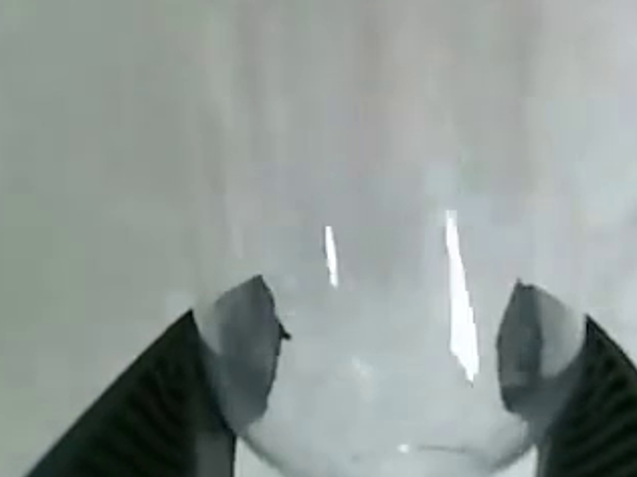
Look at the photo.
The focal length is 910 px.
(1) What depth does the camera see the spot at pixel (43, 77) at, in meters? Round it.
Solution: 0.14
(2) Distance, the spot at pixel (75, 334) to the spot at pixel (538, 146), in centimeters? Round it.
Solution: 8
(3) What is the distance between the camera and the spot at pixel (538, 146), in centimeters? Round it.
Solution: 13
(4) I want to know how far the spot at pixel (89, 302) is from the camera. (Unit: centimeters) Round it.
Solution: 15
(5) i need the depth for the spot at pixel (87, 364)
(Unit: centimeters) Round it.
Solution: 15
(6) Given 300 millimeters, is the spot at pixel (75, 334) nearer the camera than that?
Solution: yes
